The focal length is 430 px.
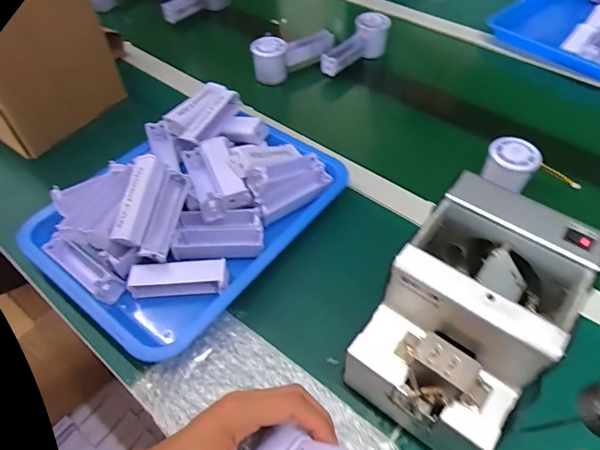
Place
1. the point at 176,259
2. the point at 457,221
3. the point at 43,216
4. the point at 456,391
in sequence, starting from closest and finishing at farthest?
1. the point at 456,391
2. the point at 457,221
3. the point at 176,259
4. the point at 43,216

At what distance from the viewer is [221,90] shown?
0.611m

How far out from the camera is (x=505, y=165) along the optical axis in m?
0.530

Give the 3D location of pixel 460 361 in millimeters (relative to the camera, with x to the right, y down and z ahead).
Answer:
(117, 100, 311)

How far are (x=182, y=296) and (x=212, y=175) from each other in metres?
0.172

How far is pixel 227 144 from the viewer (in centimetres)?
57.6

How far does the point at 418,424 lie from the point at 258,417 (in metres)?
0.135

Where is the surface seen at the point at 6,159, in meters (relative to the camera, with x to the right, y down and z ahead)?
(-0.439, -0.098, 0.638)

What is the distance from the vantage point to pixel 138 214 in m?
0.472

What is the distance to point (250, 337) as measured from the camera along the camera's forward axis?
1.445 feet

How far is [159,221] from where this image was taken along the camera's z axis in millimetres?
479

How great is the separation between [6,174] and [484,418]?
0.693 meters

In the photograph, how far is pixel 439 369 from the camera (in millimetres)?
311

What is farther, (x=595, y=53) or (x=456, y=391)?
(x=595, y=53)

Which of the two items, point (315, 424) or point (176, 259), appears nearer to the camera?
point (315, 424)

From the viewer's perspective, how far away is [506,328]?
11.41 inches

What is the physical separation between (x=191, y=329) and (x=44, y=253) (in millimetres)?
210

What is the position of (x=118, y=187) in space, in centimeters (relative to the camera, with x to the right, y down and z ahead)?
(-21.9, -4.5, 51.3)

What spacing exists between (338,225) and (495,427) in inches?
12.66

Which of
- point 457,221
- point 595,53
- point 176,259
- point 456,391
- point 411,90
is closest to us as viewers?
point 456,391

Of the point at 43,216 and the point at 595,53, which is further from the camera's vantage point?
the point at 595,53

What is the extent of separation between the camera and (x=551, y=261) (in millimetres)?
331

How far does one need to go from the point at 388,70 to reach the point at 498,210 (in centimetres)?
82.0
